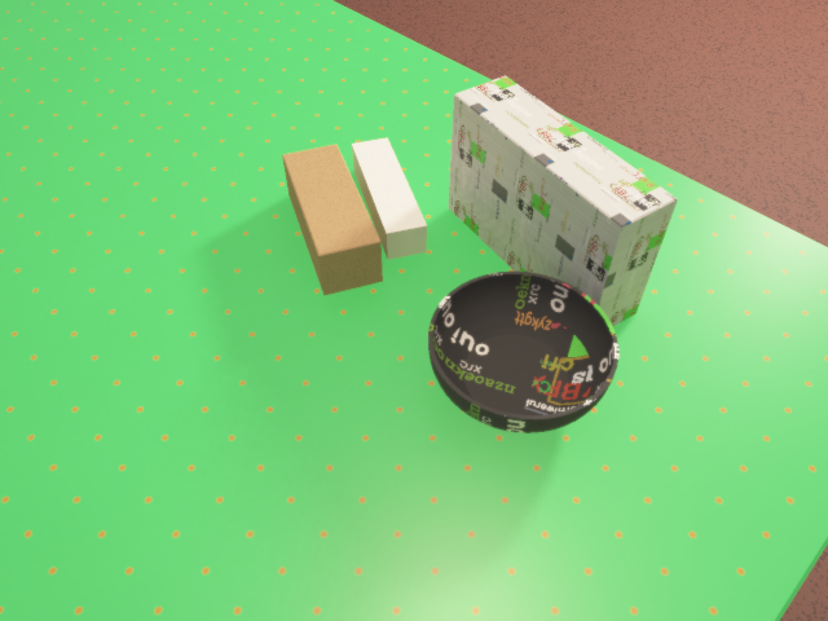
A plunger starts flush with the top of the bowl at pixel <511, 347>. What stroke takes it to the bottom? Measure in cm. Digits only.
3.4
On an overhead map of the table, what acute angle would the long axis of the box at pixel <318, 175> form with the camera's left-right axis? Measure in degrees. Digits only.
71
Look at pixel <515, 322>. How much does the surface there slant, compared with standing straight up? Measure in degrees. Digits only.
51
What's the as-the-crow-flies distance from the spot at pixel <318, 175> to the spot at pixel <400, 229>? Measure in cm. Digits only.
7.2
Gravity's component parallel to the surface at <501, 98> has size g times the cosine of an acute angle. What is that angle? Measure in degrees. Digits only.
90
